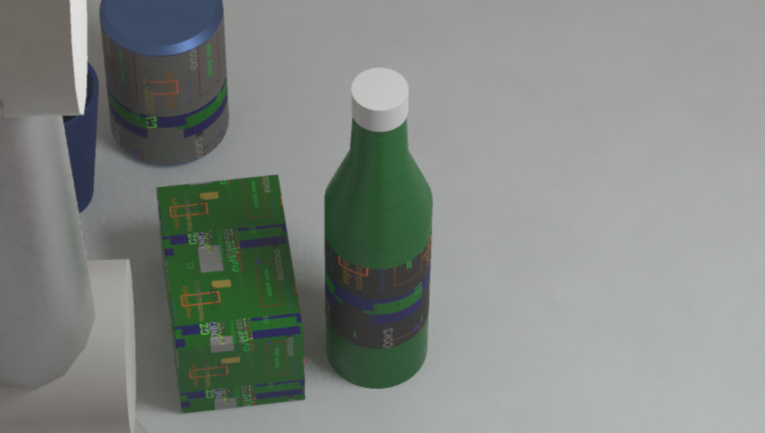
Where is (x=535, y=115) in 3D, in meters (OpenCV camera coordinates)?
(0.096, -0.064, 1.766)

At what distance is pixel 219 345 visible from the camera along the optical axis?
1574 mm

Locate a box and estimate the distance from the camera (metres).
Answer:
[231,294], 1.595 metres

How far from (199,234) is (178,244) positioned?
14 millimetres

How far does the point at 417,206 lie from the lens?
5.007ft

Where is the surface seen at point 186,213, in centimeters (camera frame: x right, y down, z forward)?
(-11.4, -0.2, 163.2)

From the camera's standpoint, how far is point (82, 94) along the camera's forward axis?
45.81 inches

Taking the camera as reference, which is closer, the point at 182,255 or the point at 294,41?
the point at 182,255

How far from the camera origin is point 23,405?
1.419 metres

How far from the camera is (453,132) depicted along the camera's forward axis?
69.16 inches

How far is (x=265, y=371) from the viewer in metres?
1.600

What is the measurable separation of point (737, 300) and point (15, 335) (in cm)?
50.4

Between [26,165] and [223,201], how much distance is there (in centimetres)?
42.3

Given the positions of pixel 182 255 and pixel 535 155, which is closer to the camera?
pixel 182 255

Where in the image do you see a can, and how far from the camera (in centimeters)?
(165,78), 166.8 centimeters

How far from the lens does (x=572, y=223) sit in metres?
1.712

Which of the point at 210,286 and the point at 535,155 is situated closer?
the point at 210,286

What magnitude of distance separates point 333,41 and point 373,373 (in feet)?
0.898

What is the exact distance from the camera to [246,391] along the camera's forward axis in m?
1.613
